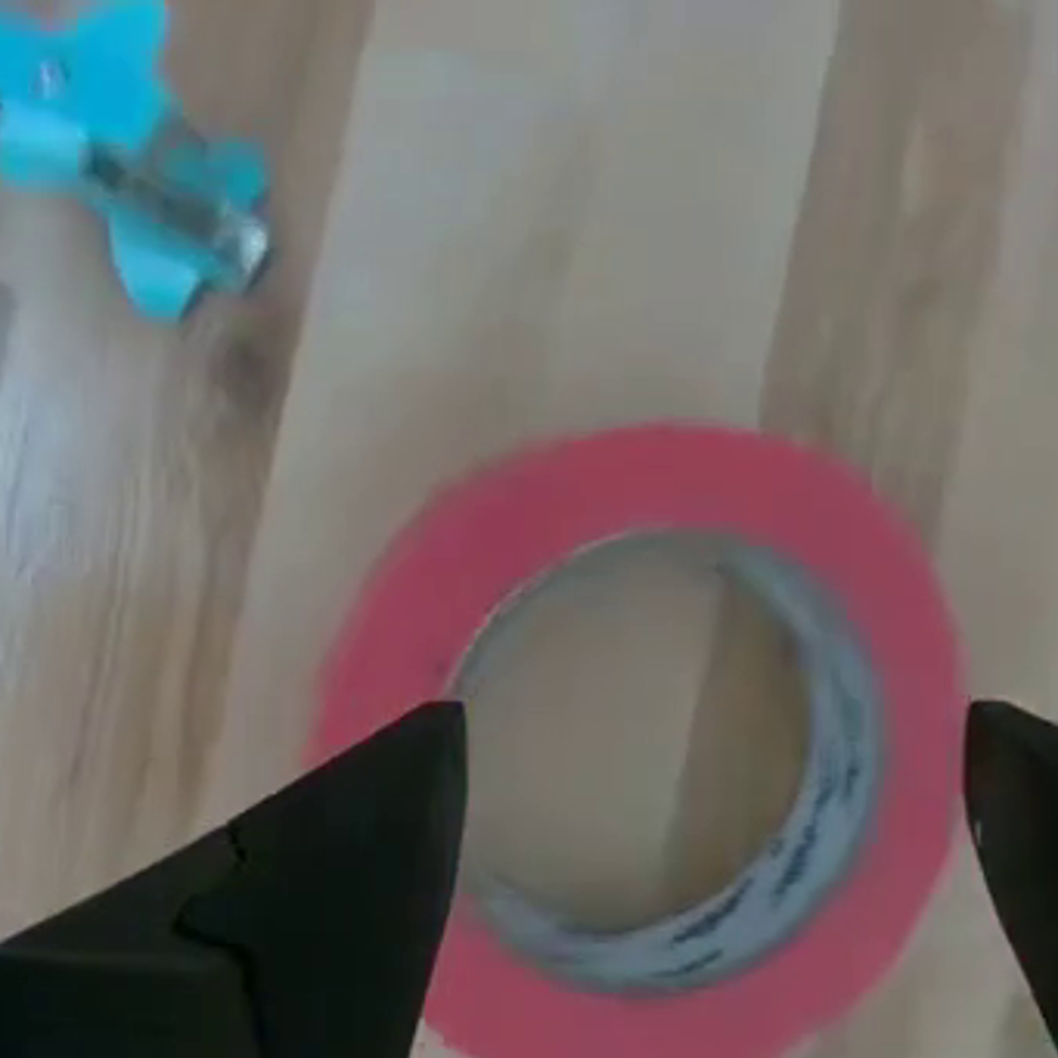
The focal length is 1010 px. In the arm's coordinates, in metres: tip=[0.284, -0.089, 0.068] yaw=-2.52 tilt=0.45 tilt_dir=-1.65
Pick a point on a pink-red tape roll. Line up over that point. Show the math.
Pink-red tape roll: at (640, 761)
Spot straight below the gripper: (554, 664)
Error right in the image ≈ 0.017 m
Error up in the image ≈ -0.019 m
Image right, in the arm's axes = (cos(yaw), sin(yaw)) = (cos(-2.52), sin(-2.52)) = (-0.813, -0.582)
Image up, in the arm's axes = (-sin(yaw), cos(yaw)) = (0.582, -0.813)
Move = error right × image right + error up × image up = 0.017 × (-0.813, -0.582) + (-0.019) × (0.582, -0.813) = (-0.025, 0.006) m
Goal = tip + move = (0.284, -0.089) + (-0.025, 0.006) = (0.259, -0.083) m
Length of the move = √((-0.025)² + 0.006²) = 0.026 m
Already lined up (within 0.02 m)? 0.026 ≥ 0.02, so no
